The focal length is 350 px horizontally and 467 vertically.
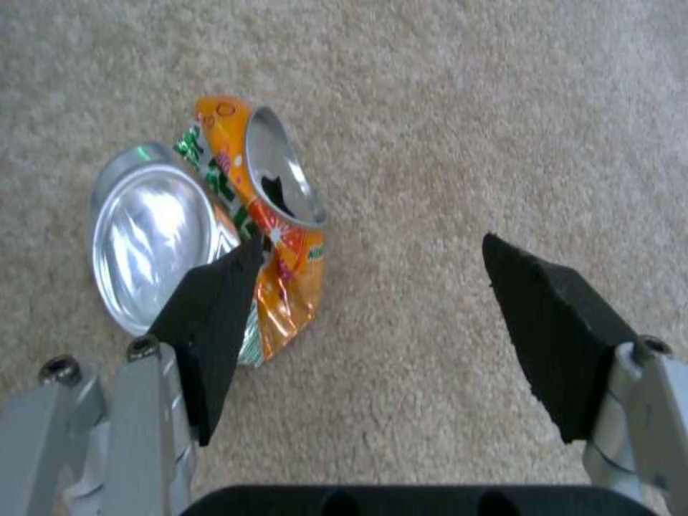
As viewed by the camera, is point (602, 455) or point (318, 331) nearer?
point (602, 455)

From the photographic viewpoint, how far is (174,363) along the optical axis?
0.260 feet

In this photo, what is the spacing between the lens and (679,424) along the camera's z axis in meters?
0.07

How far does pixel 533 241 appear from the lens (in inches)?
9.90

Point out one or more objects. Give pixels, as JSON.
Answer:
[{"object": "crushed can", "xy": [215, 244]}]

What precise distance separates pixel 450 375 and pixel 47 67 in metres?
0.25

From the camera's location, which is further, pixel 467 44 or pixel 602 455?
pixel 467 44

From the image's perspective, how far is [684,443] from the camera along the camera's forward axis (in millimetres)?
65

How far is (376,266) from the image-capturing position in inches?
8.07

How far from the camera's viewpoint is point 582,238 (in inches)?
10.63

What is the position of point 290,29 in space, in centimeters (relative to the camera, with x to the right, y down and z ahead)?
(-3.6, -11.4, 23.3)

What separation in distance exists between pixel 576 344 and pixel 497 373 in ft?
0.43

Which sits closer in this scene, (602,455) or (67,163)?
(602,455)

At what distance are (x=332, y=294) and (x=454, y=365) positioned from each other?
7.9 centimetres

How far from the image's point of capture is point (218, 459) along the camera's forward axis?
154 millimetres

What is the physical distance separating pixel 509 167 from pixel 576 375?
0.20m

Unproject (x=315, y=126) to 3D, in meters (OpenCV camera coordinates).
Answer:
(-0.018, -0.061, 0.219)

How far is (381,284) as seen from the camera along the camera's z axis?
20.3cm
